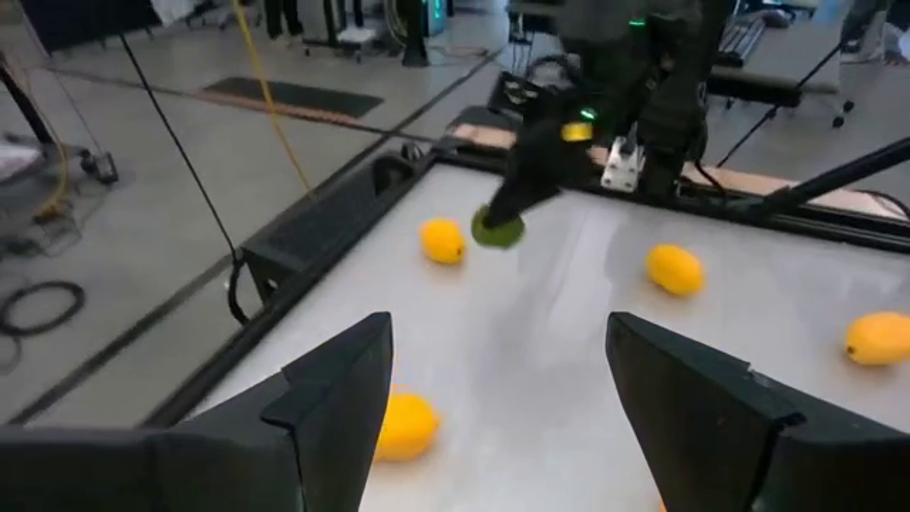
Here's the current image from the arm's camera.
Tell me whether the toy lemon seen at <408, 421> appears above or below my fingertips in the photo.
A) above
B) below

B)

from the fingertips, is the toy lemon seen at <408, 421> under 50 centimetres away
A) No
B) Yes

B)

